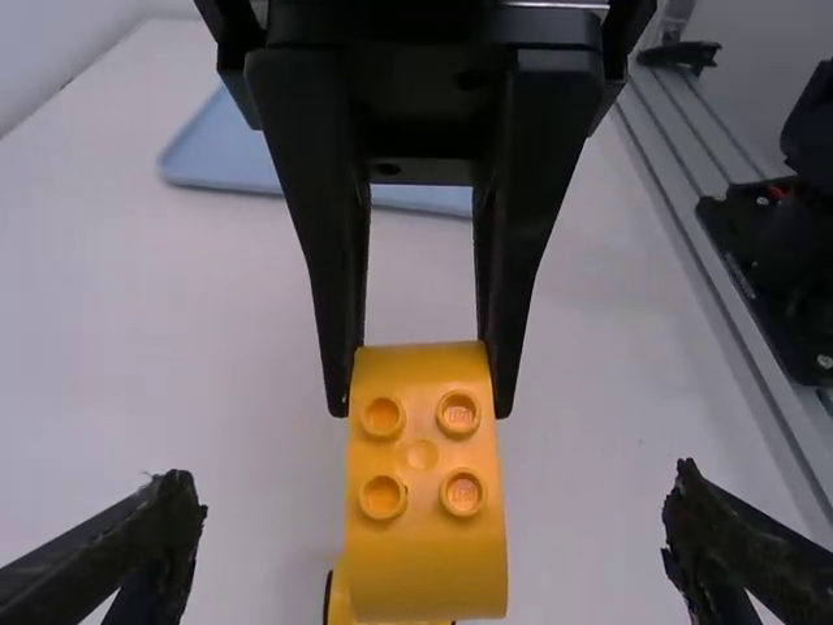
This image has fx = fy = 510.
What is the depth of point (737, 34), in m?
0.81
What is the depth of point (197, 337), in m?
0.36
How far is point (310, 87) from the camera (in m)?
0.10
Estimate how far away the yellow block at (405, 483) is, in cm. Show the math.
Physical span ≈ 3.1 cm
Edge pixels: (346, 487), (500, 479)
Apparent span = √((500 - 346)² + (487 - 479)²) = 154 px
Distance = focal length × physical span / apparent span = 510 × 3.1 / 154 = 10.3 cm
